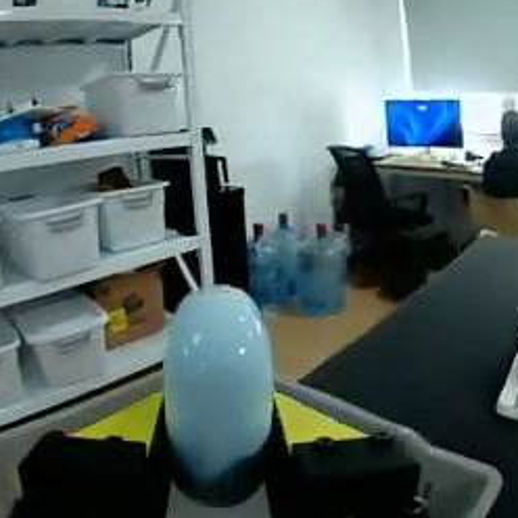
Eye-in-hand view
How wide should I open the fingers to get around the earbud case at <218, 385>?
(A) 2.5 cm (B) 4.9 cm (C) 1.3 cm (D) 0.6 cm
A
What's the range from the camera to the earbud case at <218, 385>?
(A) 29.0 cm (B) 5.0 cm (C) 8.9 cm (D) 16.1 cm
C
